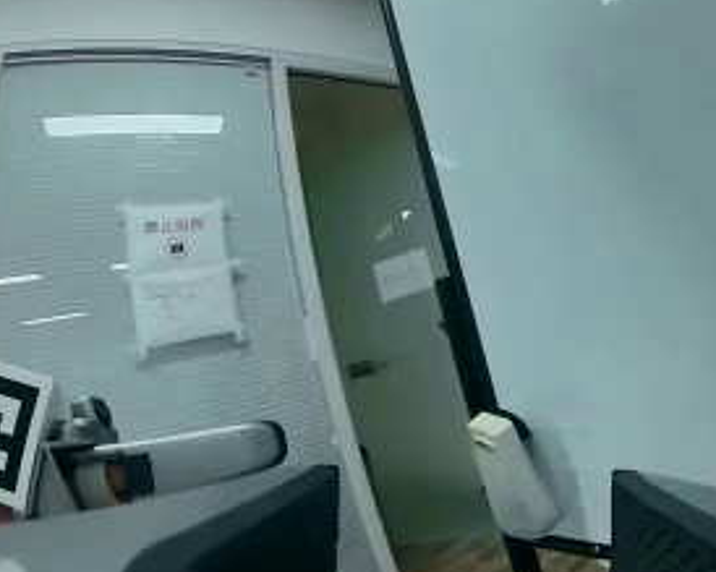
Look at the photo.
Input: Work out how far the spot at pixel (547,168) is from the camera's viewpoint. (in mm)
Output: 314 millimeters
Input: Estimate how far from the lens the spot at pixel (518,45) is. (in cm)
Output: 32.2 centimeters
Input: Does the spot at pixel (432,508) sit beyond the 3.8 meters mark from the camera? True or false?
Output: false
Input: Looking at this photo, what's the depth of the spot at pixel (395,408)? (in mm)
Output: 2018 millimeters
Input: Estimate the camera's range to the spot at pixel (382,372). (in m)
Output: 2.047 meters
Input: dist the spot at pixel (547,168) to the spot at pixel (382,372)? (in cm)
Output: 182.0 centimeters
